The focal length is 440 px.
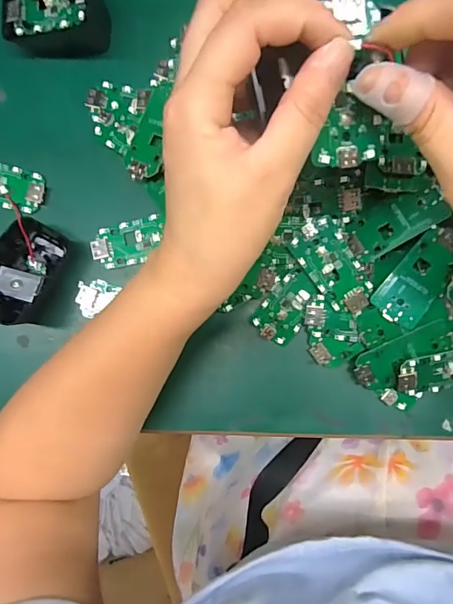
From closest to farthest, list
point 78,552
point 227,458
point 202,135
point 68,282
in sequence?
point 202,135 < point 78,552 < point 68,282 < point 227,458

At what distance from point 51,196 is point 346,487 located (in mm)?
309

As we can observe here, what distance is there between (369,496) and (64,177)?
32.3 cm

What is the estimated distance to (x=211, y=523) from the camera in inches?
15.63

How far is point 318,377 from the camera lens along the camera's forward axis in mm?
303

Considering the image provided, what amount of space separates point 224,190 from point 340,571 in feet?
0.624

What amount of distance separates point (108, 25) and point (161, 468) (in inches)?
20.96

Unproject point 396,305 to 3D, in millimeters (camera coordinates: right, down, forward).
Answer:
(107, 3, 273)

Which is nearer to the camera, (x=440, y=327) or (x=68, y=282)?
(x=440, y=327)

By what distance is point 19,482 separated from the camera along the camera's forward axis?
23.6 centimetres

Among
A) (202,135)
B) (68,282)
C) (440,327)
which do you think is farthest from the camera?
(68,282)

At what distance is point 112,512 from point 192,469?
0.469m

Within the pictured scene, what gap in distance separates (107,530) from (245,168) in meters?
0.889

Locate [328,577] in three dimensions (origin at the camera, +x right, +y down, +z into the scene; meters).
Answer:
(0.051, 0.138, 0.209)

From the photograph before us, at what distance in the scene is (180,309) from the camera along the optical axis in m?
0.206

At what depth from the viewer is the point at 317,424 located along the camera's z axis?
0.297 metres

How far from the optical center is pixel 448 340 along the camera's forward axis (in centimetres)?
27.3

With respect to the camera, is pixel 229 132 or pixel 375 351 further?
pixel 375 351

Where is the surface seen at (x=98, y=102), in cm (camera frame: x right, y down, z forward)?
(-9.0, -13.9, 31.7)

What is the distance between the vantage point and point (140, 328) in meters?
0.209

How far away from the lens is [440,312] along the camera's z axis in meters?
0.271

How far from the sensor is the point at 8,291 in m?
0.289

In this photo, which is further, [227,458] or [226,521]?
[227,458]
